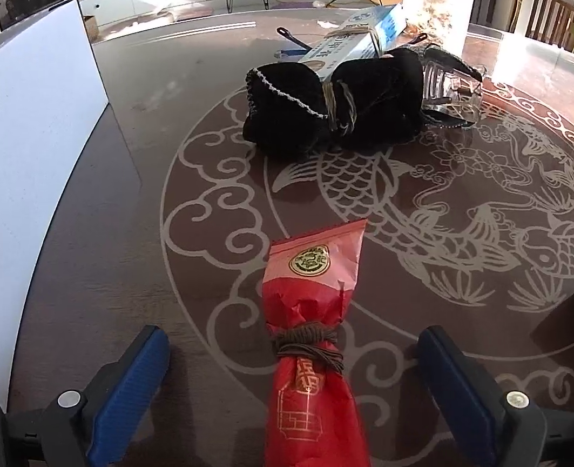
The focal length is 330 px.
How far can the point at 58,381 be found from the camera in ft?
0.36

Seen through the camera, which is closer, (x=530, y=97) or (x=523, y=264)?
(x=523, y=264)

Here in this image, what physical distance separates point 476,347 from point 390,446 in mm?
55

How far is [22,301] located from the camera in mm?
128

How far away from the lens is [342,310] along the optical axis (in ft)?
0.35

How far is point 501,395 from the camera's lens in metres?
0.07

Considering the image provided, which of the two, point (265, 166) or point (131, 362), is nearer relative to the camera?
point (131, 362)

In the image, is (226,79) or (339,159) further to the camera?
(226,79)

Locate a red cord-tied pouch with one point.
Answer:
(317, 382)

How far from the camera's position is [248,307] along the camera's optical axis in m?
0.13

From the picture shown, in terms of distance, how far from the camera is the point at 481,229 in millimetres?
154

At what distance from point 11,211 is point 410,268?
0.20 metres

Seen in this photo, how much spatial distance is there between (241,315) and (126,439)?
0.07 metres

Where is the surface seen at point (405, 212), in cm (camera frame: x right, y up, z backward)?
(6.0, 1.1, -16.3)

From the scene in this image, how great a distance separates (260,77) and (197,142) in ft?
0.21

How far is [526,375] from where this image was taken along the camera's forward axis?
106 millimetres

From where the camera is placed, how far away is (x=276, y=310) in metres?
0.11

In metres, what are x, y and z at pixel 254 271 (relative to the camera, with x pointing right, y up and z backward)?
(-0.014, -0.016, -0.144)
